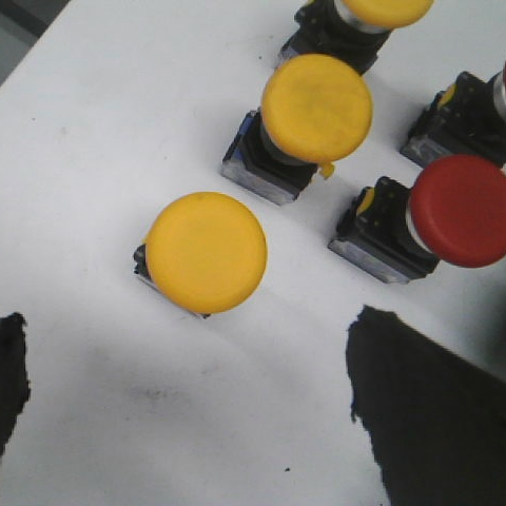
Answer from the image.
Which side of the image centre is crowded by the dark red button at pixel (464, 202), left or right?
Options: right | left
right
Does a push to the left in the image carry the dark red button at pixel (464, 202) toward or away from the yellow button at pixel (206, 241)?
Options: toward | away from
toward
